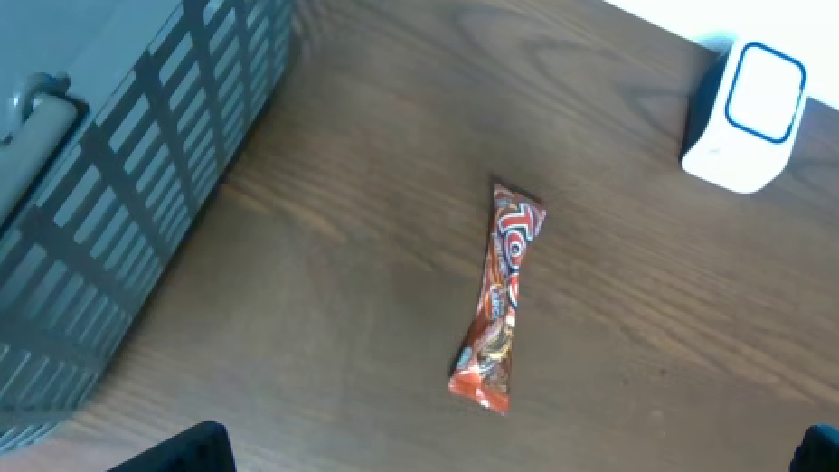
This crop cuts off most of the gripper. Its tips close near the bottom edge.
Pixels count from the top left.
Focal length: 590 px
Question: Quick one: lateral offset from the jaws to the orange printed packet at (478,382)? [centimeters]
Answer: Left 2.3 cm.

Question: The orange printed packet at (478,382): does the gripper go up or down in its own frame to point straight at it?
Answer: Down.

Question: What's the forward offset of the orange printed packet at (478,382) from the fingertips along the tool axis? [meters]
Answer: Roughly 0.292 m.

